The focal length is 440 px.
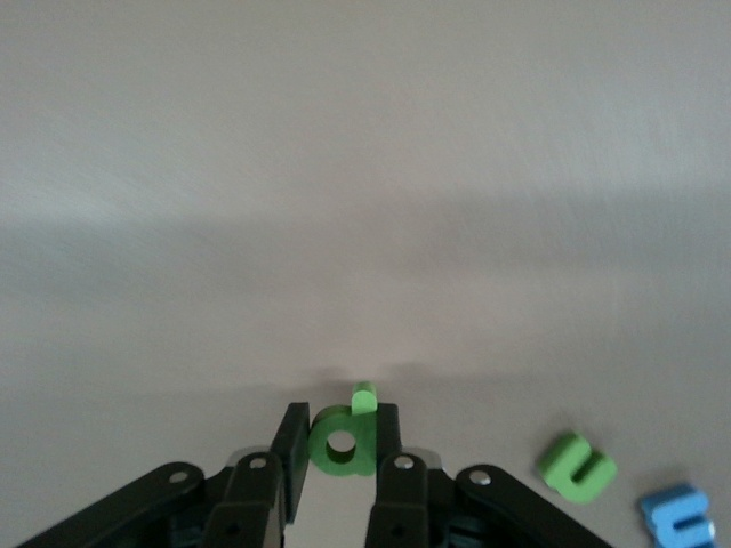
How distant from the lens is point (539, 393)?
184mm

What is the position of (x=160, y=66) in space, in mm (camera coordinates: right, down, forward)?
(-78, -79, 164)

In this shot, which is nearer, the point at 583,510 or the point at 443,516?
the point at 443,516

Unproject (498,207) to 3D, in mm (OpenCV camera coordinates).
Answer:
(51, -28, 173)

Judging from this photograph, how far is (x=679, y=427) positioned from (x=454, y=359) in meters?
0.102

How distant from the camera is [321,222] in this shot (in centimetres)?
17.3

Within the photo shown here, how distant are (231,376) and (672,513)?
0.193 meters

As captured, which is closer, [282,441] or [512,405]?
[282,441]

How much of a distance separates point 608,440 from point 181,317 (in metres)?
0.186

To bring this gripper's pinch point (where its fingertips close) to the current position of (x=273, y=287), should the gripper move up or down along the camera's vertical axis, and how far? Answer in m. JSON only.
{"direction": "up", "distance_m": 0.059}

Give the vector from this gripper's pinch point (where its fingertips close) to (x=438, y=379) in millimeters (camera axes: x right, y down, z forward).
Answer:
(39, -21, 19)

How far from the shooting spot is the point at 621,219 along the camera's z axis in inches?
6.85

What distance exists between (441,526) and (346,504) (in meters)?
0.095

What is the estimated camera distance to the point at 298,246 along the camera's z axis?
175 millimetres

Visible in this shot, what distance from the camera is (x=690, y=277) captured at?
178 mm

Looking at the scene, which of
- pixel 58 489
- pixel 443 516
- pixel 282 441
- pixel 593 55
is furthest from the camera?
pixel 58 489

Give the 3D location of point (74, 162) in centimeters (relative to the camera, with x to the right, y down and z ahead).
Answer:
(-11.4, -4.5, 16.9)

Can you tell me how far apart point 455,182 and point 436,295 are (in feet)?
0.147

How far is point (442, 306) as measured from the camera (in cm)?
17.9

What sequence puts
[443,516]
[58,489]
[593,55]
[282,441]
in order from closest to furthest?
[443,516] → [282,441] → [593,55] → [58,489]

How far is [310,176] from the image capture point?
171 mm

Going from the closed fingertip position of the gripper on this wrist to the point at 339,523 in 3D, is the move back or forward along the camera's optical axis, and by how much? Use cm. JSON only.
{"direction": "forward", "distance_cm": 2.8}

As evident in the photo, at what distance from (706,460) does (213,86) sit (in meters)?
0.255

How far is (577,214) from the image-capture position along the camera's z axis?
0.569 ft

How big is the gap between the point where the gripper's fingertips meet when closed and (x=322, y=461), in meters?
0.011

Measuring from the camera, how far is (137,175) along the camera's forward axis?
0.170 meters

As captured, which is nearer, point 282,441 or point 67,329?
point 282,441
